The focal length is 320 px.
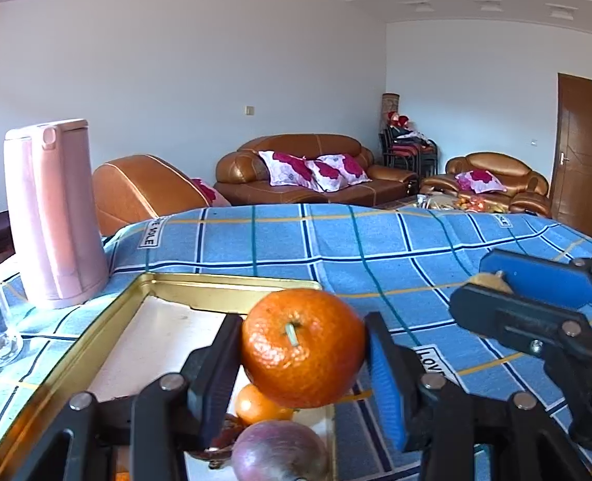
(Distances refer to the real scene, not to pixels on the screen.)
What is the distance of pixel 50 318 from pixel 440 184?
11.604 feet

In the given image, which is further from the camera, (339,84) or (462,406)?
(339,84)

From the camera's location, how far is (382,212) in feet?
1.631

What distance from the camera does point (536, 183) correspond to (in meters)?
2.893

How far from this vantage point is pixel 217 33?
2.343 meters

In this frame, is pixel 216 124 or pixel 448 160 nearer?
pixel 216 124

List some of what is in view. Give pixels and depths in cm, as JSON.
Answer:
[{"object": "purple passion fruit", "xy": [279, 461], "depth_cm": 12.7}, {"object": "gold-rimmed tray", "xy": [188, 288], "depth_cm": 32.2}, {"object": "blue checked cloth", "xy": [390, 260], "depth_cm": 44.9}, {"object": "small tangerine", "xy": [260, 405], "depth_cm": 18.0}, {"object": "pink kettle", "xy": [53, 213], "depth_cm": 25.0}]

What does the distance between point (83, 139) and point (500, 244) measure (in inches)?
25.95

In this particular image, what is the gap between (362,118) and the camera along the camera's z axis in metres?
4.088

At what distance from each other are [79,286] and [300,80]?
11.101ft

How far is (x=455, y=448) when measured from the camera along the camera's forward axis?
0.051m

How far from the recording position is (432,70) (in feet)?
12.301

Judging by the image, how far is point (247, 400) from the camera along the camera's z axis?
0.184 m

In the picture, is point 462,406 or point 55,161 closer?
point 462,406

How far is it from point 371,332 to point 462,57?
4.740m

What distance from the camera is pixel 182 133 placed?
2.444 m

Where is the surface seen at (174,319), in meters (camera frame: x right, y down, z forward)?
(-0.127, 0.083, 0.307)

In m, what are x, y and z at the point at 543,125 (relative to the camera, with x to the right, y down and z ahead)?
(3.143, -1.467, 2.930)
